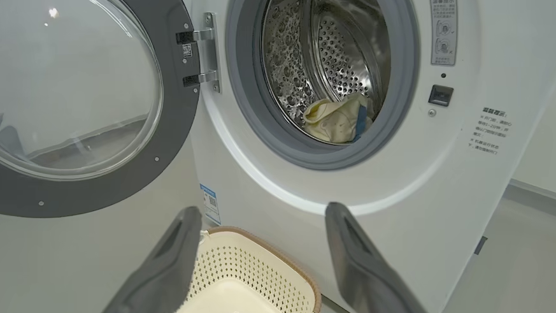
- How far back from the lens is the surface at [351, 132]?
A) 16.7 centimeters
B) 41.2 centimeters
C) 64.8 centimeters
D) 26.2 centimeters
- C
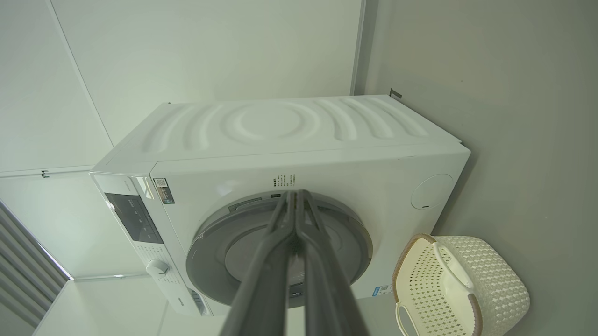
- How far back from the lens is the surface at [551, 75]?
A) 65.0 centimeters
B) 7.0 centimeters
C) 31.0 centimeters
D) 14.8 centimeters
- C
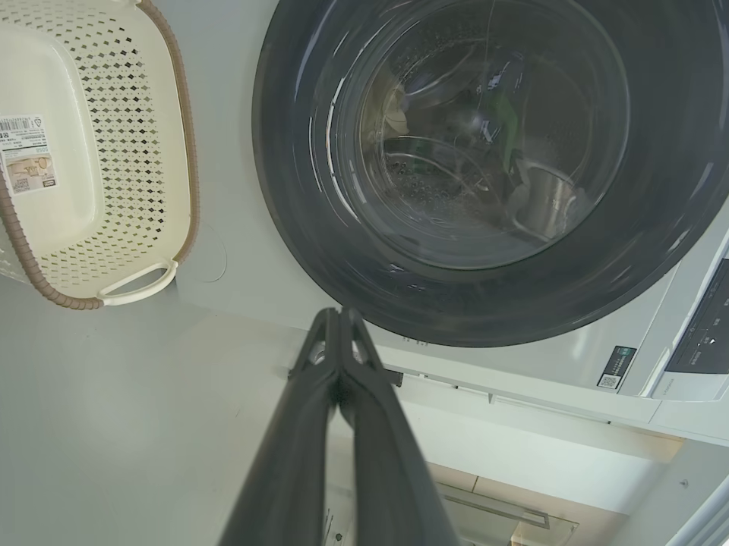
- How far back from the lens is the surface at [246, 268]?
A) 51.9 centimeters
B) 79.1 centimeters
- A
